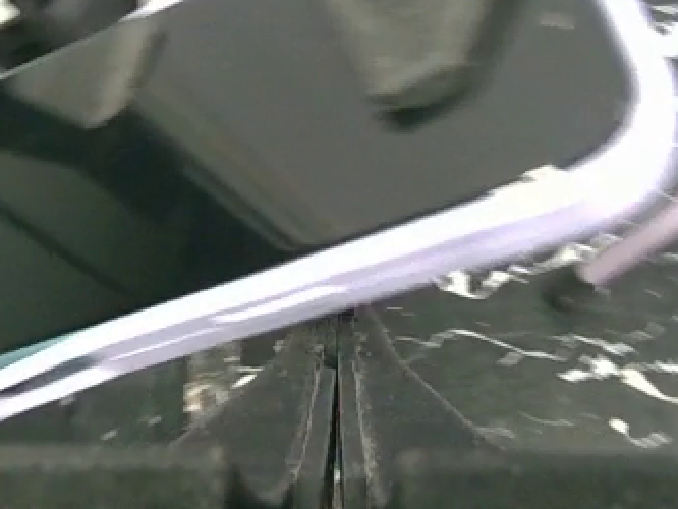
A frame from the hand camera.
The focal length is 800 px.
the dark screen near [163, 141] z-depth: 131 millimetres
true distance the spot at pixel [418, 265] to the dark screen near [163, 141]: 51 millimetres
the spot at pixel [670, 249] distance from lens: 440 millimetres
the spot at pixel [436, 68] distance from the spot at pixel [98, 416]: 384 millimetres
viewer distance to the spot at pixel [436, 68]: 108 millimetres
